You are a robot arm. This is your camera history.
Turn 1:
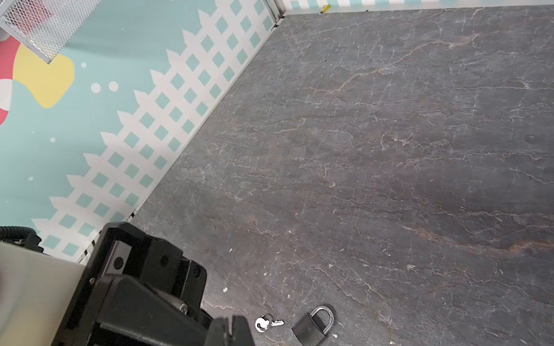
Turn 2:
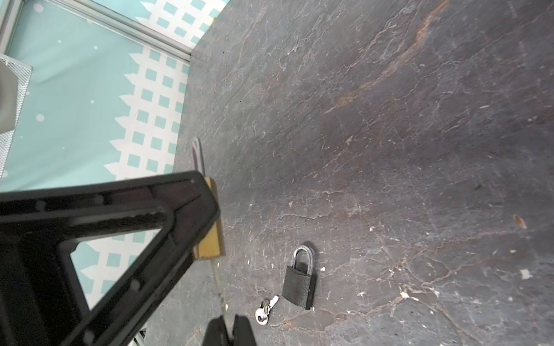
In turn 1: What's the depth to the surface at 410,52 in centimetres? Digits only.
50.0
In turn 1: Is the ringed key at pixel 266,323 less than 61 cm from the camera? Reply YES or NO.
YES
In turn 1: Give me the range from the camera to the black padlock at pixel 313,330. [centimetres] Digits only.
34.2
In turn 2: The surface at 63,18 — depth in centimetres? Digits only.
63.3
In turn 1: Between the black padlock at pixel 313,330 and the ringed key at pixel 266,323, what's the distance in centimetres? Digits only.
6.6
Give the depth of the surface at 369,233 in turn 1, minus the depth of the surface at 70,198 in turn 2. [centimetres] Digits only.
31.0
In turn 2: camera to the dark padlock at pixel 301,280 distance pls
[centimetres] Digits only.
26.7
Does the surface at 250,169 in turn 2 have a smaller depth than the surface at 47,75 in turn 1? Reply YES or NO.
YES
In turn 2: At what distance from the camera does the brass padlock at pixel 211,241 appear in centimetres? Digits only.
8.7
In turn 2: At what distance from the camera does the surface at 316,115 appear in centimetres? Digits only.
31.6
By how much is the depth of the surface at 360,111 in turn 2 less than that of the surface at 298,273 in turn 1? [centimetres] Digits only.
12.4
